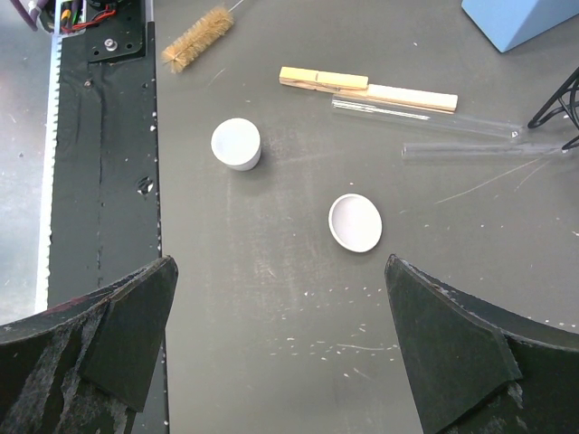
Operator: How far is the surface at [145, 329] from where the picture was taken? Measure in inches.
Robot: 4.6 in
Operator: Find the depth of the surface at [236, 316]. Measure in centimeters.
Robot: 32.0 cm
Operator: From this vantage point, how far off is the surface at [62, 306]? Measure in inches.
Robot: 3.7 in
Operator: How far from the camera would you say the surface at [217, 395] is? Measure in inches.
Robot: 12.0 in
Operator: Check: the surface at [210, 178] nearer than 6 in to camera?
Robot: nope
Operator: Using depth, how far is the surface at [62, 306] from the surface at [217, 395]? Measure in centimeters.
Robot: 24.6 cm
